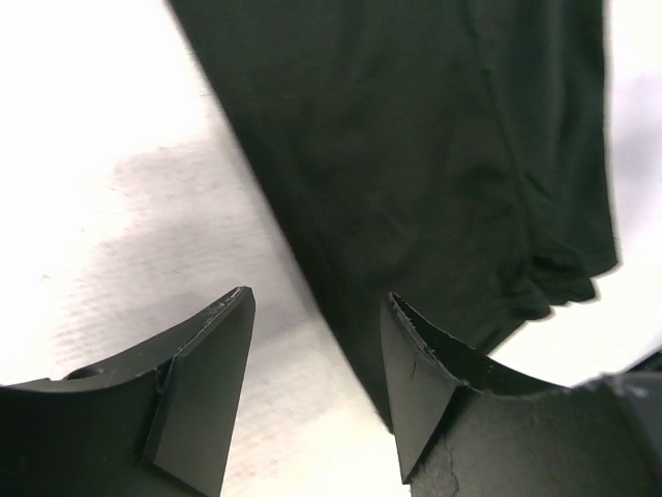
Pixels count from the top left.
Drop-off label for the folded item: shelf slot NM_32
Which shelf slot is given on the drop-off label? Slot NM_32
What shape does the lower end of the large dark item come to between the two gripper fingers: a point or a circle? Point
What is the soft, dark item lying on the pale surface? It is a piece of black cloth, possibly a garment.
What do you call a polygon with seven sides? A heptagon
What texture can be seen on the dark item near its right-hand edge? It has soft folds and wrinkles.
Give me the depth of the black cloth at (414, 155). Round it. 8 inches
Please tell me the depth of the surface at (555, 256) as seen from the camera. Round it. 10 inches
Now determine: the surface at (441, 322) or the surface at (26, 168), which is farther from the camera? the surface at (441, 322)
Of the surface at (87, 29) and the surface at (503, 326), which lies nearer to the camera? the surface at (87, 29)
